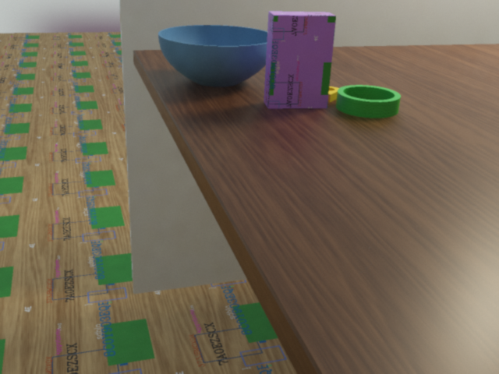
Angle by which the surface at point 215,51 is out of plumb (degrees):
4
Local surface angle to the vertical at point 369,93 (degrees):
0
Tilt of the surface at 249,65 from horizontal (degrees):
61
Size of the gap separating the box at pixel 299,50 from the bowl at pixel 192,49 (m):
0.045
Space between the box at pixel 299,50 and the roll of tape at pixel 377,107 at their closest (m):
0.015
